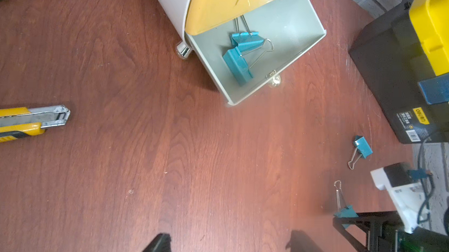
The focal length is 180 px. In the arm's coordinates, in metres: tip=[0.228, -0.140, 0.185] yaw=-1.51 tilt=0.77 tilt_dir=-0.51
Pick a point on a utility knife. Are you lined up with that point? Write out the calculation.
Utility knife: pixel (18, 124)
Going straight down, the gripper lands at: (173, 192)
Offset right in the picture ~ -0.151 m
Offset up in the picture ~ 0.072 m
Picture right, in the arm's axes = (cos(yaw), sin(yaw)) = (cos(-1.51), sin(-1.51)) = (0.061, -0.998)
Picture up, in the arm's axes = (-sin(yaw), cos(yaw)) = (0.998, 0.061)
Move = offset right * picture right + offset up * picture up = -0.151 * (0.061, -0.998) + 0.072 * (0.998, 0.061) = (0.063, 0.155) m
New position = tip + move = (0.228, -0.140) + (0.063, 0.155) = (0.291, 0.015) m
Length of the move = sqrt(0.063**2 + 0.155**2) = 0.167 m
Lined up (within 0.02 m)? 0.167 >= 0.02, so no
